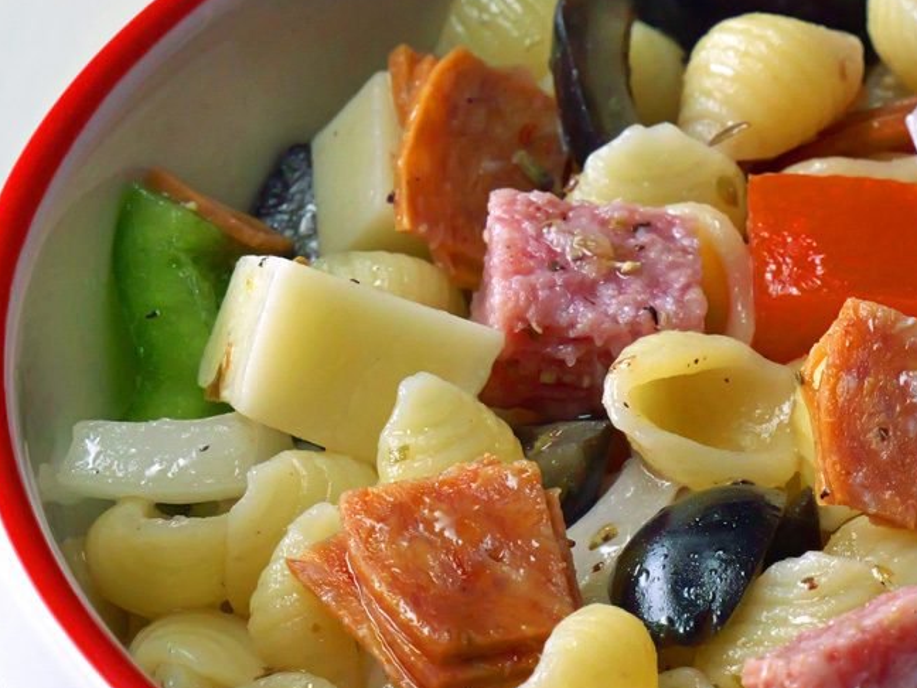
### What is the distance between the camera and the green bell pepper piece at (166, 302)?
A) 0.292 m B) 0.139 m C) 0.032 m D) 0.067 m
A

### Let me know whether the pepperoni slice at (467, 149) is farther from the camera than 0.2 m.
A) No B) Yes
B

### depth of the spot at (565, 47)
A) 0.308 m B) 0.184 m
A

### How much distance separates the camera from the spot at (425, 653)?
A) 0.062 m B) 0.163 m C) 0.101 m D) 0.264 m
D

### The spot at (688, 412): less than 0.1 m from camera?
A) Yes B) No
B

### Where along the depth axis is the spot at (156, 469), counting from the camera?
A) 1.685 m B) 0.930 m C) 0.284 m D) 0.514 m
C

